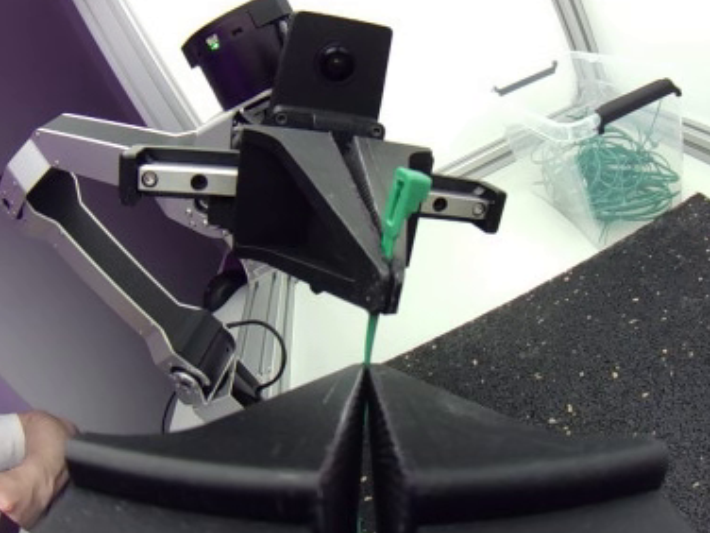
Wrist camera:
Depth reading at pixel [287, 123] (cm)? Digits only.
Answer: 16.5
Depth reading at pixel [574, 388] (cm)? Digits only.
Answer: 32.6
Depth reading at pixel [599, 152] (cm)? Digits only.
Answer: 42.4
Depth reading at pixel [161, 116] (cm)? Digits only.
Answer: 65.2
